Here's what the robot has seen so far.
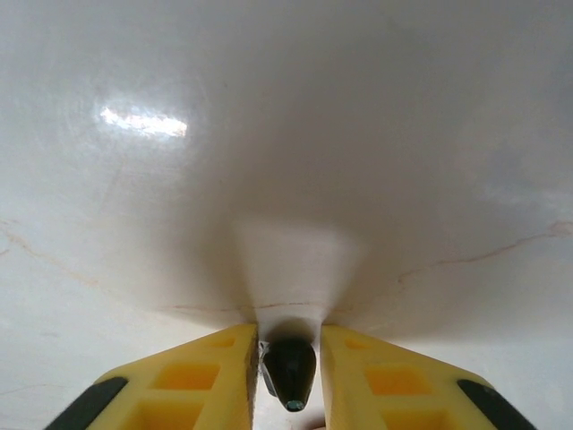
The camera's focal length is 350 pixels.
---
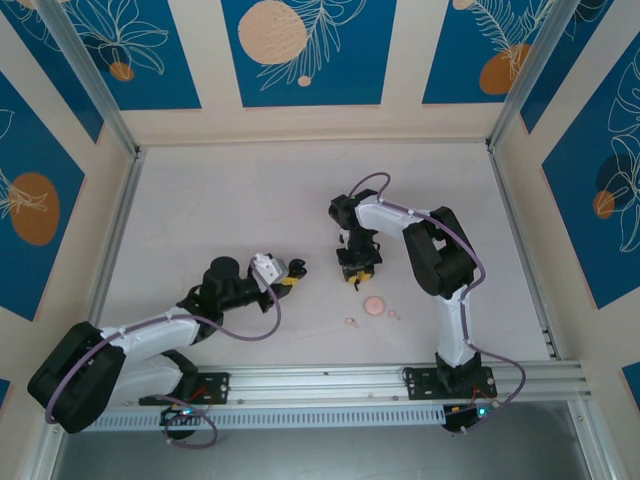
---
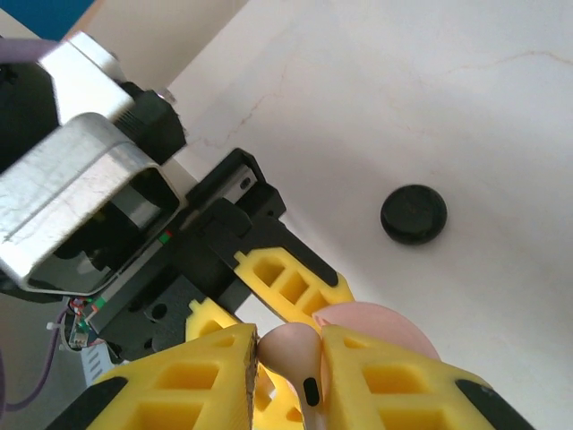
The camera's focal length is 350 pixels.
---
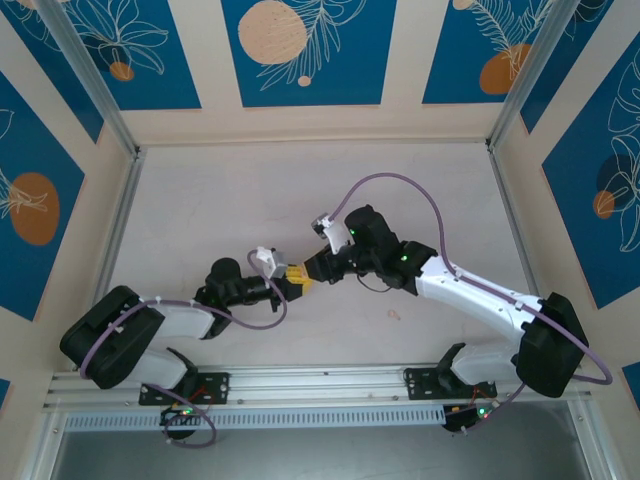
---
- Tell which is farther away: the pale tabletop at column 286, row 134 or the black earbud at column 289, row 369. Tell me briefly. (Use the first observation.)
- the black earbud
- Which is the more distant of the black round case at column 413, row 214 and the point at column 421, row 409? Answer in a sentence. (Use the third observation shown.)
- I think the black round case at column 413, row 214.
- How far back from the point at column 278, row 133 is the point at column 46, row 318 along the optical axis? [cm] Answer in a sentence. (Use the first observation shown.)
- Depth difference is 4 centimetres.
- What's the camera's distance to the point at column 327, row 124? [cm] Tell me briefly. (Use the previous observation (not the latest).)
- Maybe 37 centimetres.
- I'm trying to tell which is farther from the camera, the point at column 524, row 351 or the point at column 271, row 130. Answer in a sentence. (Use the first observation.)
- The point at column 524, row 351 is more distant.
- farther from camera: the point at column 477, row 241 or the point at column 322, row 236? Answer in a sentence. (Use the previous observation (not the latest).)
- The point at column 322, row 236 is further away.
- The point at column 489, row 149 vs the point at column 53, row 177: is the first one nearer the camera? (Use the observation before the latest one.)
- no
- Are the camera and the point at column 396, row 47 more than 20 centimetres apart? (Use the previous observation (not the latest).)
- yes
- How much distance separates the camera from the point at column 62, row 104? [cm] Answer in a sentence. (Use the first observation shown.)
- I'd estimate 5 centimetres.
